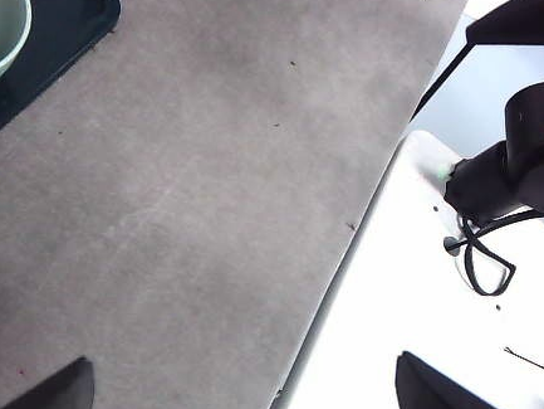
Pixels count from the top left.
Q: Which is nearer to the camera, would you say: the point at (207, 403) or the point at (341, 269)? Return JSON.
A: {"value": "point at (207, 403)"}
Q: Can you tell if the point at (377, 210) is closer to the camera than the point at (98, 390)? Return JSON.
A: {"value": false}
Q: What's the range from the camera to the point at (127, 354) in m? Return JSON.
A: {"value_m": 0.356}
